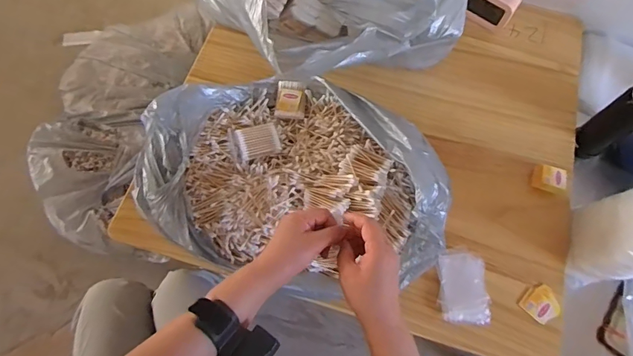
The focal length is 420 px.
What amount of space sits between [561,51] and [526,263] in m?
0.487

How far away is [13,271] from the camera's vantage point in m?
1.218

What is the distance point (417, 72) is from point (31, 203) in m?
1.165

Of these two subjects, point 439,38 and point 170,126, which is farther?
point 439,38

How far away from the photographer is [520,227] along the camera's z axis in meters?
0.759

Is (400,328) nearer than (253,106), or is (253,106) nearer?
(400,328)

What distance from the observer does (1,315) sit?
1117 millimetres

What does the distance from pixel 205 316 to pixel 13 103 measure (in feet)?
4.544

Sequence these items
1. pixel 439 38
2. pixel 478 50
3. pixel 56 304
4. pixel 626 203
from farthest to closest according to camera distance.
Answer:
pixel 56 304 > pixel 478 50 > pixel 439 38 > pixel 626 203

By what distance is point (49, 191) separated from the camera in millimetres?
1045

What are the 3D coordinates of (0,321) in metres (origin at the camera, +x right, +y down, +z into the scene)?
(-0.840, 0.381, 1.111)

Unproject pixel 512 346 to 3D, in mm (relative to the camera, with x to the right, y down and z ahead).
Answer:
(324, 278, 690)

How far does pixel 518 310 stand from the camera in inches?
27.52

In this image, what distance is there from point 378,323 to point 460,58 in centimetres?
66.1

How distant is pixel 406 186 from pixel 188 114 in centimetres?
38.8

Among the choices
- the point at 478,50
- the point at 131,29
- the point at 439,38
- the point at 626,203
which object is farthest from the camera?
the point at 131,29

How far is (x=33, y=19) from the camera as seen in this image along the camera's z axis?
1.522 meters

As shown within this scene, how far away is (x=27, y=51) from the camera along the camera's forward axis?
1.493 m

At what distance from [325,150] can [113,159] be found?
61.9cm

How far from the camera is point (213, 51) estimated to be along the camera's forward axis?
0.905 m

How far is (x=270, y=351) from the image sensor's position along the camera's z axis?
455mm

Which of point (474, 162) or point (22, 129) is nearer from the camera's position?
point (474, 162)

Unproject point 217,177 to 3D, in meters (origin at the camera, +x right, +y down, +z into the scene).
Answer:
(-0.171, -0.001, 0.726)
